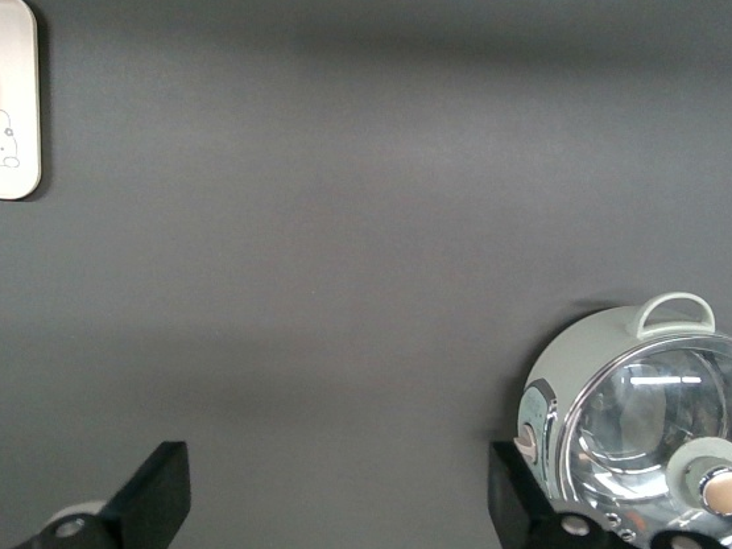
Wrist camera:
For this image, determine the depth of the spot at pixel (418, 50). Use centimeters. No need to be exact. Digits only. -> 55
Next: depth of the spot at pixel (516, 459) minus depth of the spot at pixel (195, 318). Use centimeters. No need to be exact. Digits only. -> -46
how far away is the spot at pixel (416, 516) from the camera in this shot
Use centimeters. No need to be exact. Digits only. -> 63
